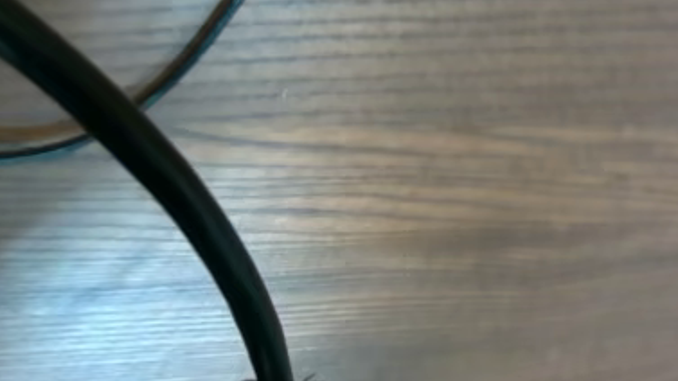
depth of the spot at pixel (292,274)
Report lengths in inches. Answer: The spot at pixel (292,274) sits about 10.8 inches away.
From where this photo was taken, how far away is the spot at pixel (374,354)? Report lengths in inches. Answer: The camera is 12.3 inches from the spot at pixel (374,354).
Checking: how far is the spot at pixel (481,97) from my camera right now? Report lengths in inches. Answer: Close to 10.7 inches.
